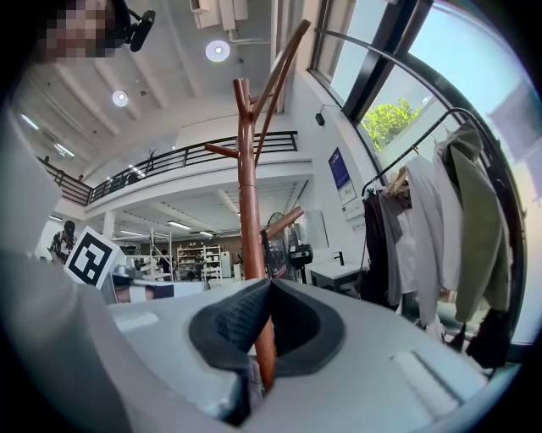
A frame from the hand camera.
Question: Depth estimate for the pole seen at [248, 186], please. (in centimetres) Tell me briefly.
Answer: Estimated at 20 centimeters.

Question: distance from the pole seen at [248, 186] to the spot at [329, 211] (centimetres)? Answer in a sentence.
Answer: The distance is about 182 centimeters.

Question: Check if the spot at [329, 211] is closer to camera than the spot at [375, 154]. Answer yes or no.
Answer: no

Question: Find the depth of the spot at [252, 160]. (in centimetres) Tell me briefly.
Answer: Depth: 22 centimeters.

